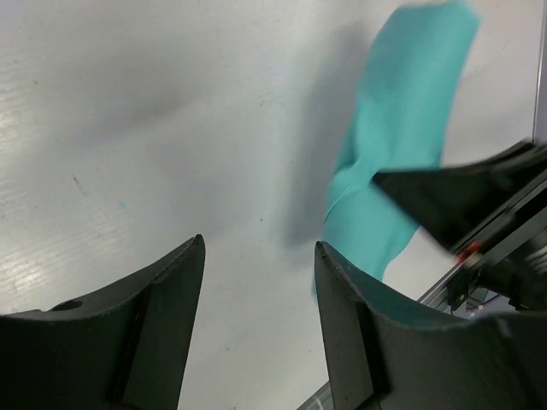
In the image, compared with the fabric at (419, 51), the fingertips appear lower.
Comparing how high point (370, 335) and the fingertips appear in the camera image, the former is lower.
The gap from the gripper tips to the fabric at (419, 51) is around 19 centimeters.
